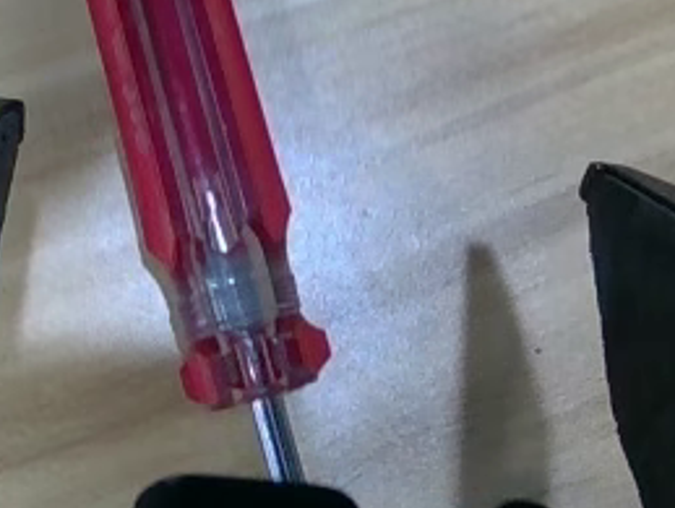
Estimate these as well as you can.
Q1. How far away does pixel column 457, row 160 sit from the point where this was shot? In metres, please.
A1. About 0.174 metres.

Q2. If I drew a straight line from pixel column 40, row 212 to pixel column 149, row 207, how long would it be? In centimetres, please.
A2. About 2.5 centimetres apart.

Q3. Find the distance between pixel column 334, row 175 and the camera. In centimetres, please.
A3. 17.3 centimetres.

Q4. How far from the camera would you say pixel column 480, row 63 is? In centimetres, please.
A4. I'd say 17.7 centimetres.

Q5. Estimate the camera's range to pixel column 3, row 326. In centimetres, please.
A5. I'd estimate 16.6 centimetres.

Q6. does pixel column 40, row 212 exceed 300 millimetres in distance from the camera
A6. No

